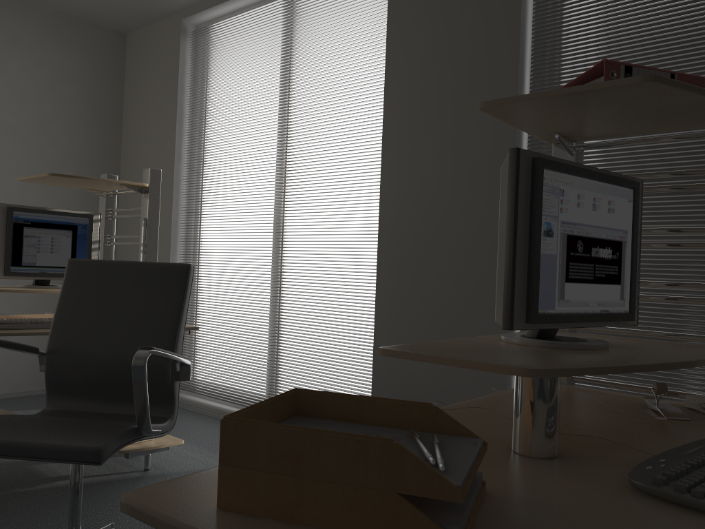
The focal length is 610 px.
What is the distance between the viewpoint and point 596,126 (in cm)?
164

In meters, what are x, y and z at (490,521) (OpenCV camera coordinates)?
(0.17, 0.32, 0.77)

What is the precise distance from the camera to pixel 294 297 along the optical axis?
389cm

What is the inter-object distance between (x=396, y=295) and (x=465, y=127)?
0.94 meters

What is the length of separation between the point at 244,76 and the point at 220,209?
0.98 m

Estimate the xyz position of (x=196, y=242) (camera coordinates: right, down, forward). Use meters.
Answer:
(-1.21, -0.17, 4.73)

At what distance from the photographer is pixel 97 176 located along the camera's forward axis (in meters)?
5.05

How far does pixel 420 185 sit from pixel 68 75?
3.26 metres

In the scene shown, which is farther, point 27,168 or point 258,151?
point 27,168

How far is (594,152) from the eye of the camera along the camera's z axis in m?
2.71

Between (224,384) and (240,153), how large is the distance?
5.31 feet

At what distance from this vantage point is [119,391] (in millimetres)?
2176

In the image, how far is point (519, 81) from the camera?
2.89 m

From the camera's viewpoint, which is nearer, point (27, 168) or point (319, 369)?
point (319, 369)

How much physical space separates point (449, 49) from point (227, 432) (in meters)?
2.79

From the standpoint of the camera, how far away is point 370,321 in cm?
348

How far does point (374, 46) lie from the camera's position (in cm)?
357

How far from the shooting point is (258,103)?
14.3ft

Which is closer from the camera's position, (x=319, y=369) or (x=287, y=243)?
(x=319, y=369)

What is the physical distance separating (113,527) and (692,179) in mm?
2605

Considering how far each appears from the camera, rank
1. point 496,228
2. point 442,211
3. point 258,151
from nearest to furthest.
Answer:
point 496,228, point 442,211, point 258,151

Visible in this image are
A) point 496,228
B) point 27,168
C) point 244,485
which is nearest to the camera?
point 244,485

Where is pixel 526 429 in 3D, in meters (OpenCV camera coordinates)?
(0.30, 0.29, 1.06)
